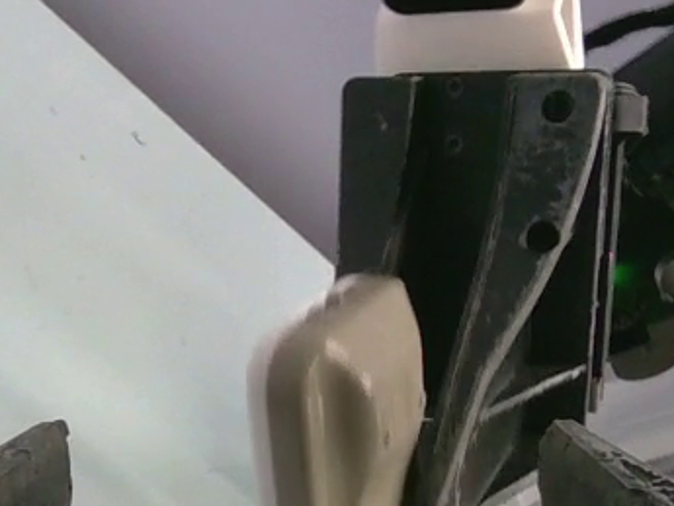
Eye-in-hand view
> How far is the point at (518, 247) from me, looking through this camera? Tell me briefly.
Estimated at 206 millimetres.
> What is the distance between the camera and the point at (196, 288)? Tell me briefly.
I'd estimate 710 millimetres.
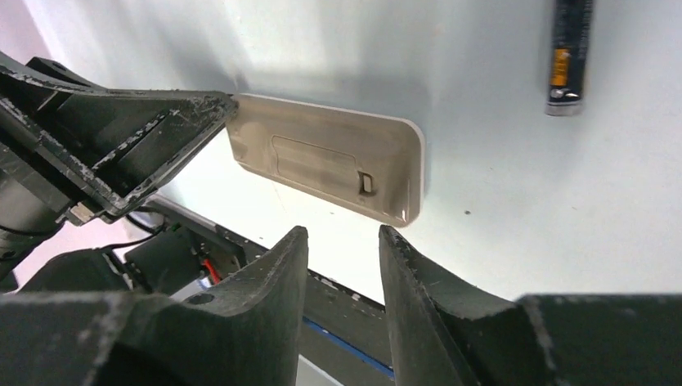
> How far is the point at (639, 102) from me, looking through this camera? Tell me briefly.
Estimated at 100 millimetres.
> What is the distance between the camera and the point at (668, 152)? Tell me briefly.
I'd estimate 100 millimetres.
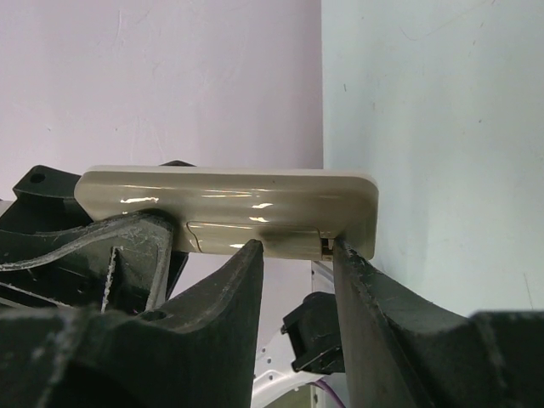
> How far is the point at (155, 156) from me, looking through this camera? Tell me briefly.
Estimated at 659 millimetres.
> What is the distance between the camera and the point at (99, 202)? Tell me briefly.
I'd estimate 164 millimetres.
